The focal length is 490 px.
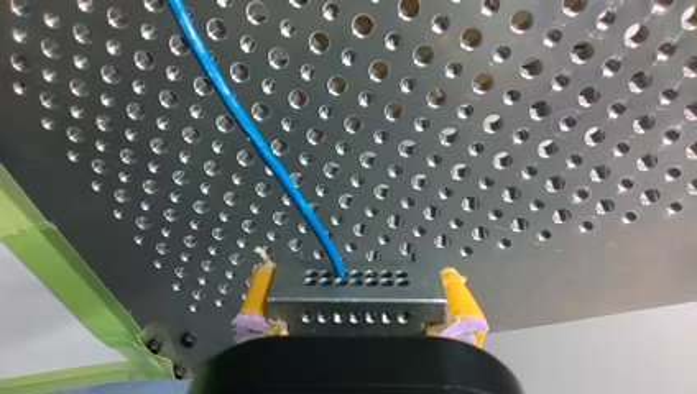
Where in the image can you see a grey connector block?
(357, 294)

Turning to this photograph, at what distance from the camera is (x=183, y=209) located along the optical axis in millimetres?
277

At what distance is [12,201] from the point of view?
29.0 centimetres

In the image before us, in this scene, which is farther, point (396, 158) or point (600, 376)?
point (600, 376)

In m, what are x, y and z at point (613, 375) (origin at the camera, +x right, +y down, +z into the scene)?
(0.170, 0.106, 0.320)

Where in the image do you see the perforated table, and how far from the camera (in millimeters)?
[533,164], 234 millimeters

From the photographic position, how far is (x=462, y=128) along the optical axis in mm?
228

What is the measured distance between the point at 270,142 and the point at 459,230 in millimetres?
108

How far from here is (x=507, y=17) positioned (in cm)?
19.8

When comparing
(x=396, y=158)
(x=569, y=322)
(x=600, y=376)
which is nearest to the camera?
(x=396, y=158)

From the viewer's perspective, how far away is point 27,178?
27.8cm

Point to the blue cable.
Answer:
[249,133]

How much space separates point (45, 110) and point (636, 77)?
27.7cm

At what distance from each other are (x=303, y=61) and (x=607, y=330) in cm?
23.4

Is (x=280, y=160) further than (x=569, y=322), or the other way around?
(x=569, y=322)

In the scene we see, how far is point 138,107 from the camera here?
247mm

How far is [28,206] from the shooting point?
291 millimetres

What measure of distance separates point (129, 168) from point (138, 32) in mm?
76

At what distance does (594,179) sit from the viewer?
0.235m

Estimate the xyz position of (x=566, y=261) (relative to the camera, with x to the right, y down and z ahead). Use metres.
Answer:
(0.115, 0.027, 0.266)
